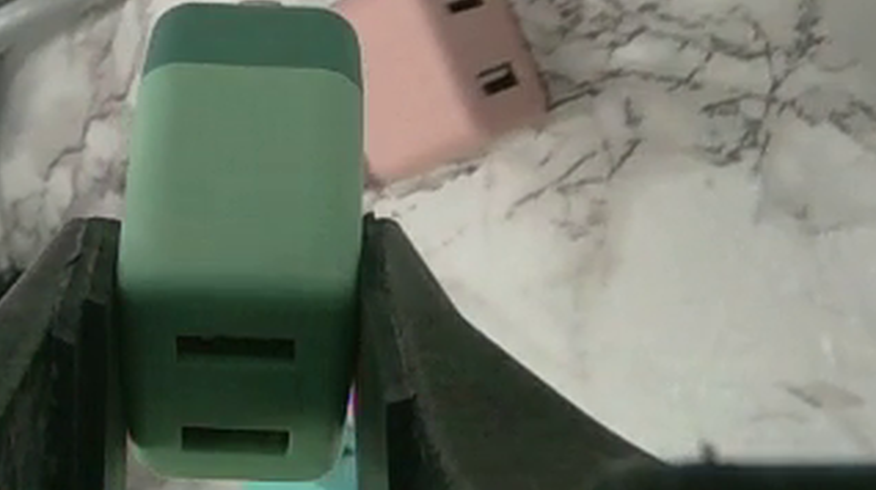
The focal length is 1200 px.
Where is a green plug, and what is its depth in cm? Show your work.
Location: (243, 147)
Edges: (229, 477), (249, 6)
Size in the image = √((249 - 229)² + (477 - 6)²) = 471 px
Physical size ≈ 5.4 cm
Depth = focal length · physical size / size in the image = 1200 · 5.4 / 471 = 13.8 cm
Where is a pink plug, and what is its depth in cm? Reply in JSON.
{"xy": [455, 97], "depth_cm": 23.8}
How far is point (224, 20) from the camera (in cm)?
14.0
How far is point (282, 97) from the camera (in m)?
0.13
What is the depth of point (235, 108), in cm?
13.3
